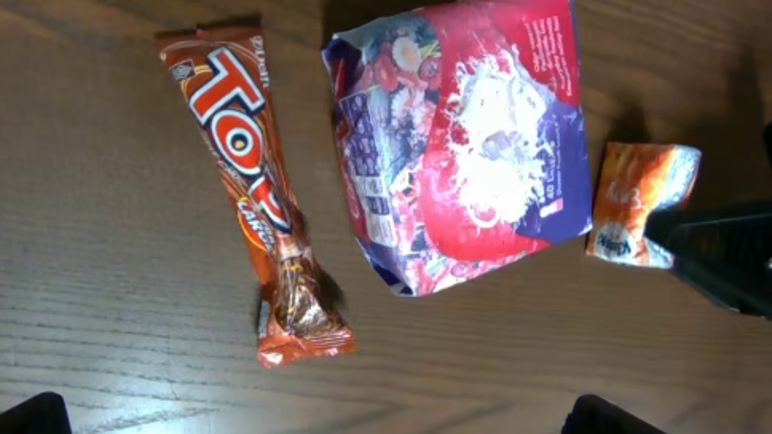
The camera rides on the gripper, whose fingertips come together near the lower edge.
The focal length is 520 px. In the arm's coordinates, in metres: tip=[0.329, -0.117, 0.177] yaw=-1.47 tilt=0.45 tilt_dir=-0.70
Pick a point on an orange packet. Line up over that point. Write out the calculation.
Orange packet: at (643, 200)
Where the gripper would land: (197, 252)
Offset right in the picture ~ 0.260 m
Offset up in the picture ~ 0.028 m
Picture right, in the arm's axes = (cos(yaw), sin(yaw)) = (cos(-1.47), sin(-1.47)) = (0.101, -0.995)
Picture up, in the arm's axes = (-sin(yaw), cos(yaw)) = (0.995, 0.101)
Move = offset right * picture right + offset up * picture up = 0.260 * (0.101, -0.995) + 0.028 * (0.995, 0.101) = (0.054, -0.256) m
New position = tip + move = (0.329, -0.117) + (0.054, -0.256) = (0.383, -0.373) m
Distance to move = sqrt(0.054**2 + (-0.256)**2) = 0.262 m
Lined up already (within 0.02 m)? 0.262 >= 0.02, so no
